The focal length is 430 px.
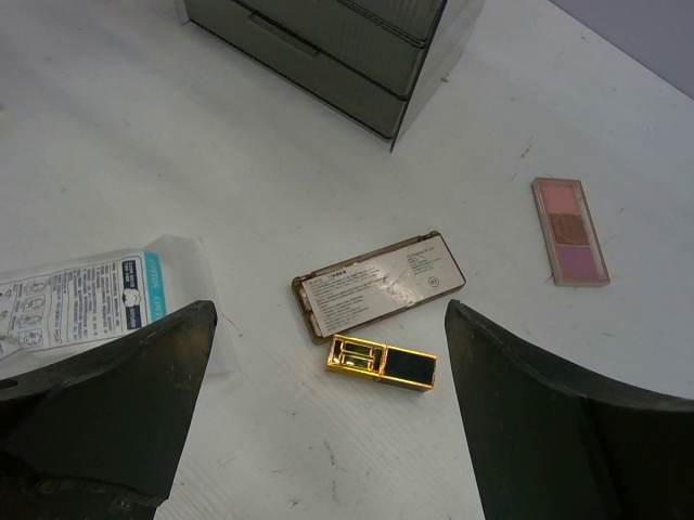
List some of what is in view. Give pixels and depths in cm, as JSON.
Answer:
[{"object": "small gold-and-black case", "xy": [382, 362], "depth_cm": 28.7}, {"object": "pale-blue sachet", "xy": [81, 298], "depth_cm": 25.4}, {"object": "flat brown case", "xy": [378, 285], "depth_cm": 32.1}, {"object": "pink palette", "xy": [572, 231], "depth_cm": 37.3}]

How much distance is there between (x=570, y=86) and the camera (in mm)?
462

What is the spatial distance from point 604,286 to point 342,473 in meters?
0.27

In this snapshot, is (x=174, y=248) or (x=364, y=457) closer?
(x=364, y=457)

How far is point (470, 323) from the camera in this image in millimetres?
125

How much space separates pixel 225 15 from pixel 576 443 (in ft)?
1.46

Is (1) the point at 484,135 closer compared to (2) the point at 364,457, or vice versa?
(2) the point at 364,457

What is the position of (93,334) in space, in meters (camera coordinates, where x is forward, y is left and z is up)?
(0.245, 0.147, -0.039)

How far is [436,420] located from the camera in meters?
0.30

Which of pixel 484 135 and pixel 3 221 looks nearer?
pixel 3 221

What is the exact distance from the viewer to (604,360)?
0.34 m

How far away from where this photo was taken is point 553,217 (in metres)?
0.38

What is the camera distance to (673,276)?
37.7 cm

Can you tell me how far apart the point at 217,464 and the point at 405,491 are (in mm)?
122

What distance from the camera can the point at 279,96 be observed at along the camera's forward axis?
1.304 ft

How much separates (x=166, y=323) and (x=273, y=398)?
0.609ft

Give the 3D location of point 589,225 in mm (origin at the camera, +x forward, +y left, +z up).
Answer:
(377, -216, 36)

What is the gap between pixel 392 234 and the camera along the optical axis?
1.162ft
